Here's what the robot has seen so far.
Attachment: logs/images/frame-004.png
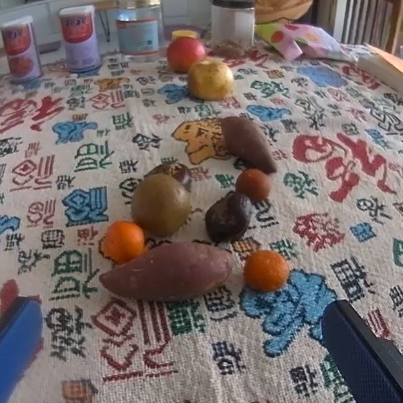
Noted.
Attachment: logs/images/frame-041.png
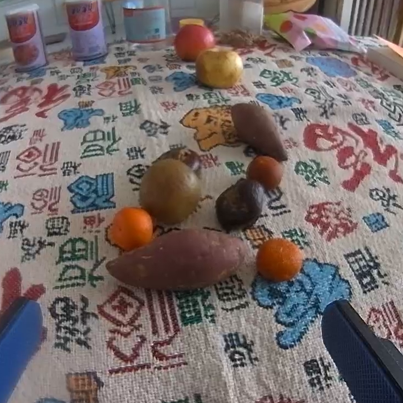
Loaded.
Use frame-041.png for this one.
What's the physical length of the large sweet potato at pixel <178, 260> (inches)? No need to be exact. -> 4 inches end to end.
